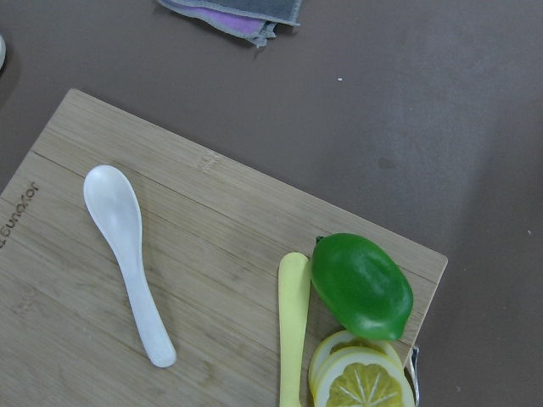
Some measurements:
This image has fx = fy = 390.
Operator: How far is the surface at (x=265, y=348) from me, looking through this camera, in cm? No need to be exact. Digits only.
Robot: 27
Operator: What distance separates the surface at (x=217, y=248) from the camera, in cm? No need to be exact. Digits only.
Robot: 29
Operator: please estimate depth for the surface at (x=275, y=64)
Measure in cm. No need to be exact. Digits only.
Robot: 34
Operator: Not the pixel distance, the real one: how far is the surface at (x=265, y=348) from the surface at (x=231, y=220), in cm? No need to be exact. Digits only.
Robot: 9
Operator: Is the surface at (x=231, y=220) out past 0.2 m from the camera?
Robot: yes
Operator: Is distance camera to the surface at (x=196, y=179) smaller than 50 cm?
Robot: yes
